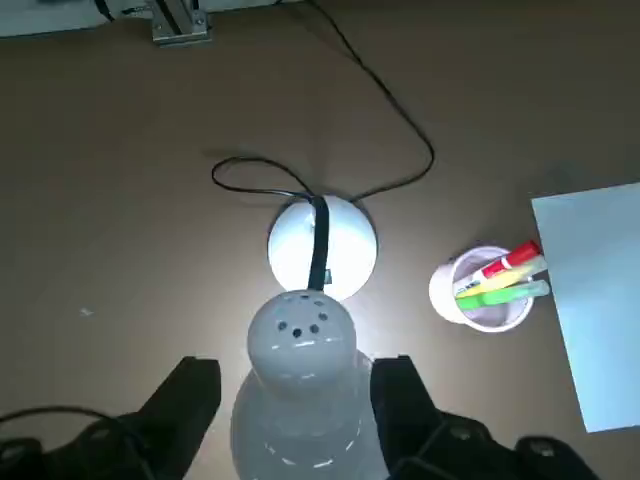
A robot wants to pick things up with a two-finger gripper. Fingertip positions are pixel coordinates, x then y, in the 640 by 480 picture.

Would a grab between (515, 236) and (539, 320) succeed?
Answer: Yes

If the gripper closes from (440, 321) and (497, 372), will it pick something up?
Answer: No

